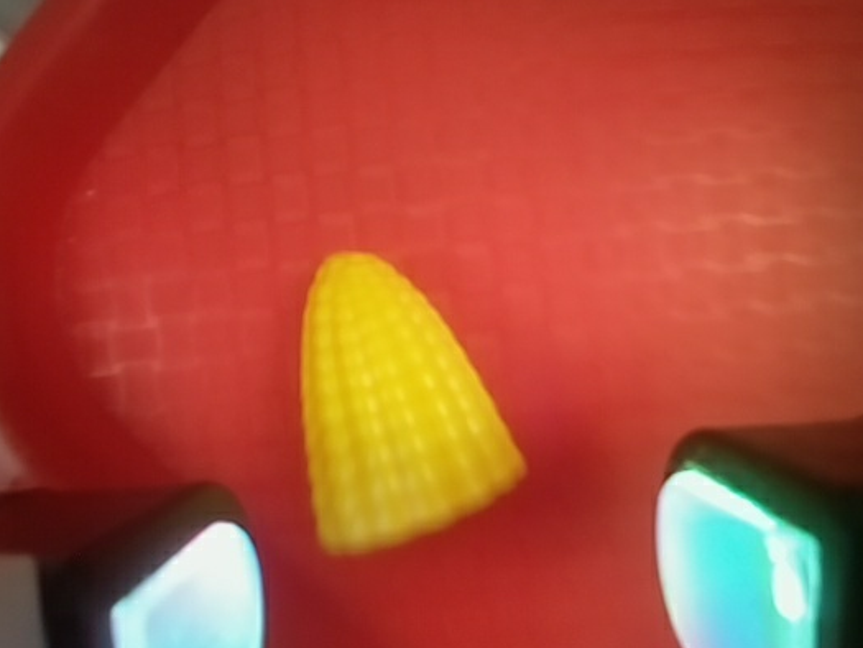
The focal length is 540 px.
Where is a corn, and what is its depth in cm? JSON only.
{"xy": [411, 446], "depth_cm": 7.3}
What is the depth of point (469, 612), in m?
0.098
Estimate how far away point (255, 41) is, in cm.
9.9
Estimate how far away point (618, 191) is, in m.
0.099
